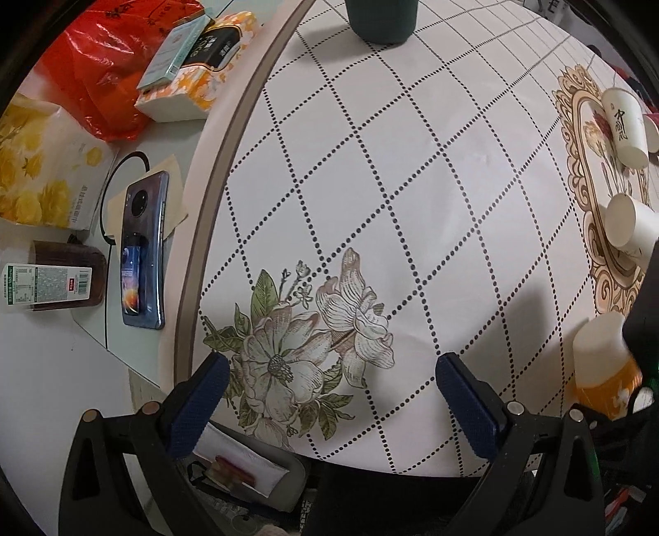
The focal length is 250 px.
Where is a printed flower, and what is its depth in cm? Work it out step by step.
Pixel: (349, 308)
Opposite edges: (329, 327), (382, 307)
Size in pixels = sqrt((382 - 329)**2 + (327 - 307)**2) = 57 px
Real size ~ 3.9 cm
Depth = focal length * real size / size in pixels = 250 * 3.9 / 57 = 17.1 cm
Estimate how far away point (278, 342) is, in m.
0.18
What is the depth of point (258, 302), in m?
0.18
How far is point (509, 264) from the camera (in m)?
0.15
